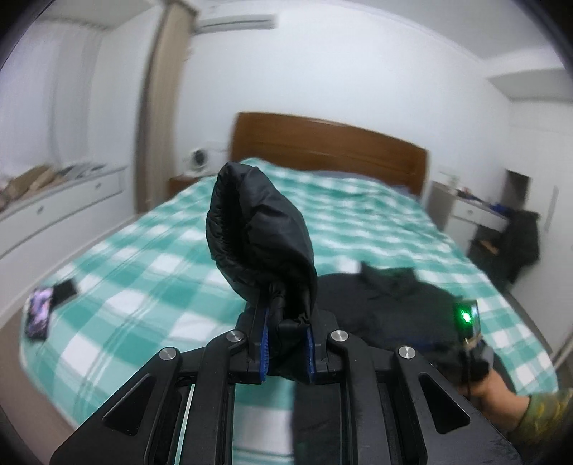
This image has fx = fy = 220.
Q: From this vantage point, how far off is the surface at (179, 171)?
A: 2021 mm
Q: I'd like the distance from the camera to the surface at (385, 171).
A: 1760 mm
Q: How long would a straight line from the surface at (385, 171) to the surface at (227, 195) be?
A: 1971 mm
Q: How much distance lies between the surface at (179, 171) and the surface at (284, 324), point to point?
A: 2322 mm
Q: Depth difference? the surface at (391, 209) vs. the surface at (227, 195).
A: 1350 mm
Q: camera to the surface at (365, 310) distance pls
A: 451 mm
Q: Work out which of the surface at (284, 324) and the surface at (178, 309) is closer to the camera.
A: The surface at (284, 324)
